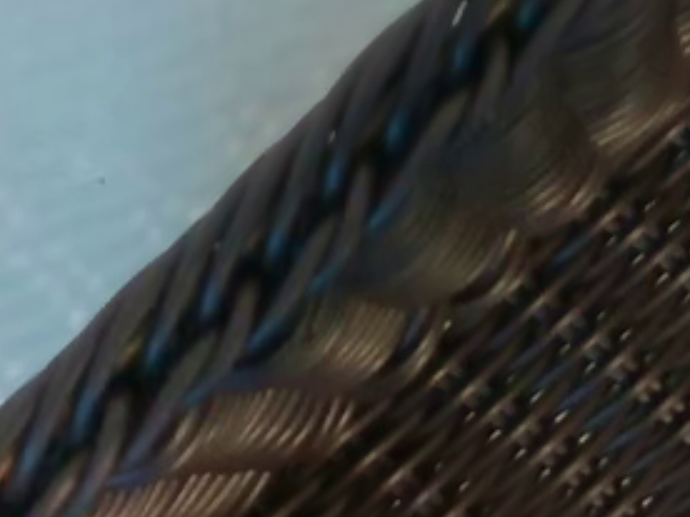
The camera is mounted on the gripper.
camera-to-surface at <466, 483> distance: 6.3 in
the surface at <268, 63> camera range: 6.2 in
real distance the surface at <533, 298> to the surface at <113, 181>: 2.1 in
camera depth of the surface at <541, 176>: 5.6 in
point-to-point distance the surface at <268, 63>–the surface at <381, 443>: 1.9 in
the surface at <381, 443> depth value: 6.3 in
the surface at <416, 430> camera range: 6.2 in
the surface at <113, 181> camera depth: 6.3 in
